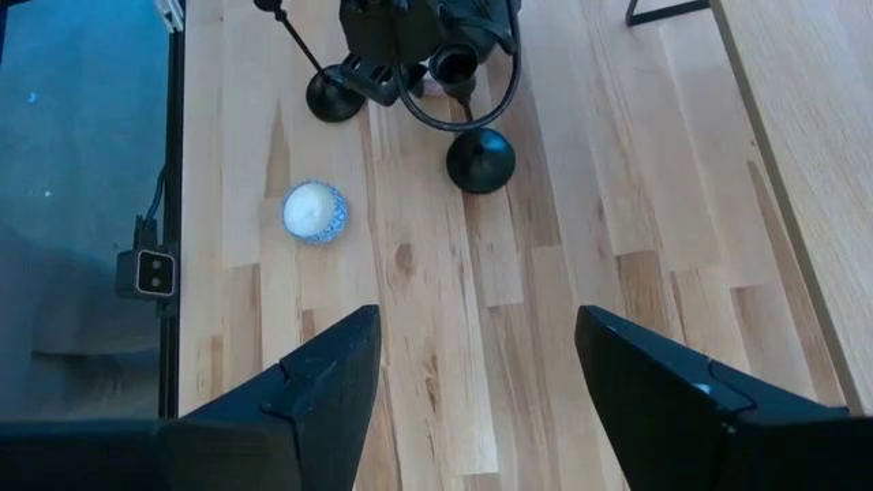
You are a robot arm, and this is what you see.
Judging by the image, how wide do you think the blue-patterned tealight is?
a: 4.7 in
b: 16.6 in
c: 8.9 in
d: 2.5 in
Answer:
d
